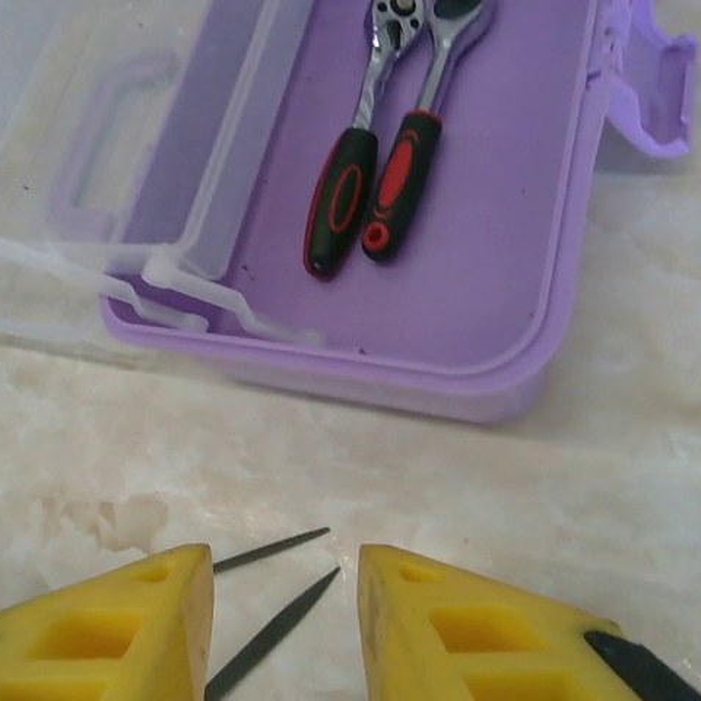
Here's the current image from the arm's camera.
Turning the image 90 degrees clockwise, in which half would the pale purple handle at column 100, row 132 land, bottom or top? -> top
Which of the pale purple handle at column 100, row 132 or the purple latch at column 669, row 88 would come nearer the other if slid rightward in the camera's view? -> the pale purple handle
